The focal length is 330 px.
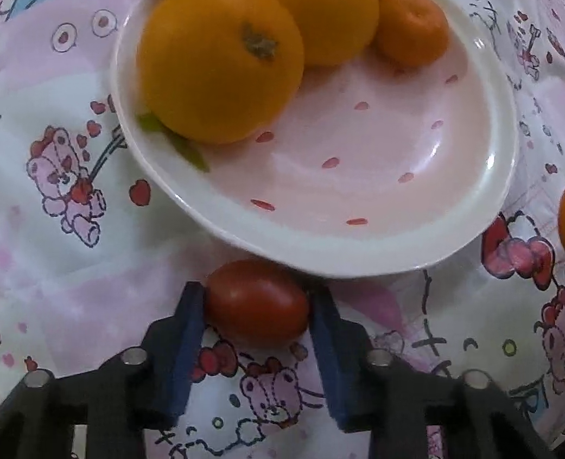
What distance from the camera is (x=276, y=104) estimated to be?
109 millimetres

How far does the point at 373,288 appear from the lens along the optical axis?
0.140m

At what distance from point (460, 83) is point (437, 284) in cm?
11.1

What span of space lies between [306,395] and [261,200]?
3.19 inches

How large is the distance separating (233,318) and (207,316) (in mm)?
11

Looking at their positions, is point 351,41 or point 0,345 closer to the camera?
point 0,345

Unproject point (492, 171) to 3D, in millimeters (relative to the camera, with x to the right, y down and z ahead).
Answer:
(98, -25, 132)

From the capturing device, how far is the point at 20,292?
9.9 centimetres

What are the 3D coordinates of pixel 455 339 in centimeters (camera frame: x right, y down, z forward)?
(8.3, 5.3, 13.9)

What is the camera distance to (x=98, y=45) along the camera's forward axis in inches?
4.82

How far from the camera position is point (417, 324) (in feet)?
0.459

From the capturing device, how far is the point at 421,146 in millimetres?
152

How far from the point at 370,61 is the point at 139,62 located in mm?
119

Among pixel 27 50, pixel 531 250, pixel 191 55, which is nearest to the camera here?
pixel 191 55

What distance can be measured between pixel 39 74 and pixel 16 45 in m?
0.030

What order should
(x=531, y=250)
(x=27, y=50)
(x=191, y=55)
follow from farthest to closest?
(x=531, y=250) → (x=27, y=50) → (x=191, y=55)

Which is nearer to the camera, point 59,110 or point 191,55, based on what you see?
point 191,55

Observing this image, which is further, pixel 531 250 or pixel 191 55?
pixel 531 250

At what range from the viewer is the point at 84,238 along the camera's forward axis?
0.114 metres

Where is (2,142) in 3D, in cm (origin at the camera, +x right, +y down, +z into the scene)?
(-11.9, -3.6, 10.2)

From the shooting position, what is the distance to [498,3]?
182mm

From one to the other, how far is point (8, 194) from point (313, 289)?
0.416ft

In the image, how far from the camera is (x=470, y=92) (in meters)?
0.153
